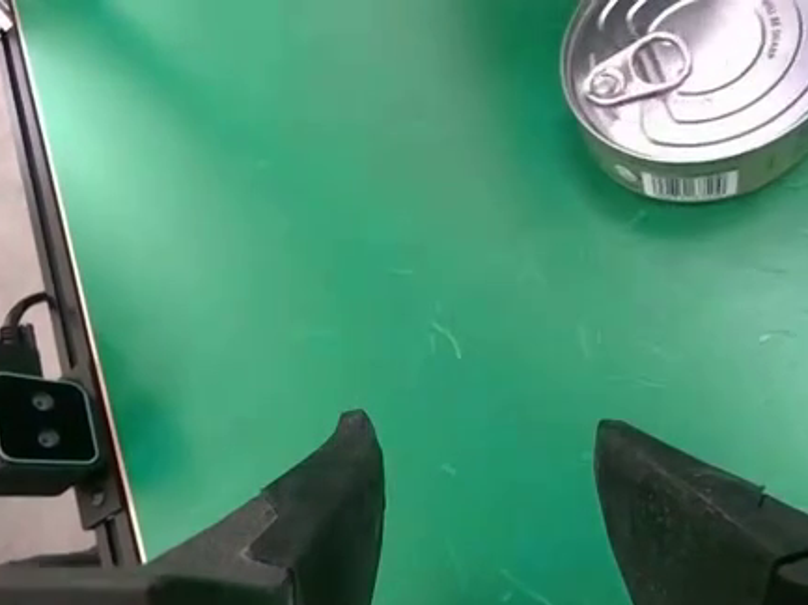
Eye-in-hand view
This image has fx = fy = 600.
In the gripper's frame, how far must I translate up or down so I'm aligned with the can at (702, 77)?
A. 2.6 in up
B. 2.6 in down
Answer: A
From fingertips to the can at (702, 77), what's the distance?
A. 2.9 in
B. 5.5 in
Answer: B
